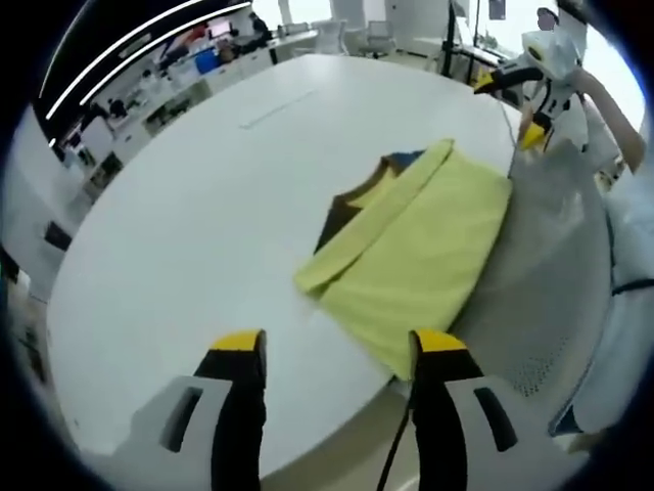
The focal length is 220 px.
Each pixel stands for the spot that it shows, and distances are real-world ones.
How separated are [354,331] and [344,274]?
0.07 meters

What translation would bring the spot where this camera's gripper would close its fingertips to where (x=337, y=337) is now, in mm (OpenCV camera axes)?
(5, 53, 94)

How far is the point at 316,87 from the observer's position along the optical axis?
576 millimetres

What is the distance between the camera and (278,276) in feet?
0.86

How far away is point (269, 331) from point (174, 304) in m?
0.17

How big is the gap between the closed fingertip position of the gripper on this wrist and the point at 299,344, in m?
0.12

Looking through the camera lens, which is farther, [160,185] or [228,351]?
[160,185]

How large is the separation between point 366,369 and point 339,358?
0.03 meters

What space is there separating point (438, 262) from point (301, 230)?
0.18m

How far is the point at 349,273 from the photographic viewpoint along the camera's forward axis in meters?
0.25

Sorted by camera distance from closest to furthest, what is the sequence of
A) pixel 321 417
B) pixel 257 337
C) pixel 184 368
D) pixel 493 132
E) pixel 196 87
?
pixel 257 337, pixel 321 417, pixel 184 368, pixel 493 132, pixel 196 87

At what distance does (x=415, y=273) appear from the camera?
23.7cm

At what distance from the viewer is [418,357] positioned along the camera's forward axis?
7.8cm

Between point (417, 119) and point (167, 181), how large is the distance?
2.091 ft

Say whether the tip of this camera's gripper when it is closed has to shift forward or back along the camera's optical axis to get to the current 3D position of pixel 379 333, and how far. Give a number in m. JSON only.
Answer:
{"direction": "forward", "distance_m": 0.083}

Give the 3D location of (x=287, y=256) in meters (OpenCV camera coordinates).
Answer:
(-0.062, 0.020, 0.275)

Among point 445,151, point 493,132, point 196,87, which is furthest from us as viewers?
point 196,87

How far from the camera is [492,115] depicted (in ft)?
1.44

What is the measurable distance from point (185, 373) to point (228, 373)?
24.8 centimetres

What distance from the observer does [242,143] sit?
1.435 ft

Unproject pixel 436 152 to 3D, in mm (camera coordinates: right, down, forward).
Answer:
(182, -157, 338)

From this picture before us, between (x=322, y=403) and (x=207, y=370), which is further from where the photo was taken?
(x=322, y=403)

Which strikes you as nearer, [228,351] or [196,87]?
[228,351]

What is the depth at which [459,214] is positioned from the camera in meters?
0.27

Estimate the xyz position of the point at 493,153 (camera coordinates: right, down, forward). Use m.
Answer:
(0.335, -0.184, 0.345)

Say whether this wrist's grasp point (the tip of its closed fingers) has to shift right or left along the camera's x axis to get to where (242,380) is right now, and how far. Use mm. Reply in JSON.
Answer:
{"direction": "left", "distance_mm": 31}

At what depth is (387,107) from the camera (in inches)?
17.89
